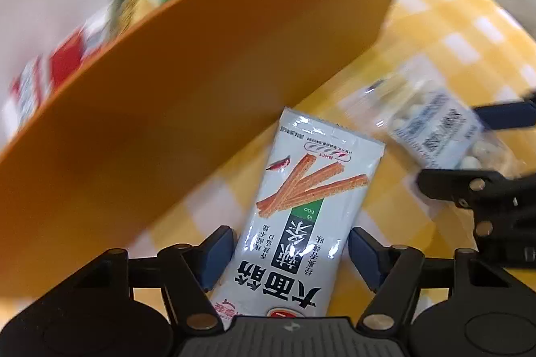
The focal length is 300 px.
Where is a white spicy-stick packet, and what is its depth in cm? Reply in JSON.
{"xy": [320, 169], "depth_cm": 16.4}
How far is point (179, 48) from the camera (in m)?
0.084
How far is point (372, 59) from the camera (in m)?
0.199
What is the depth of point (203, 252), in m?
0.104
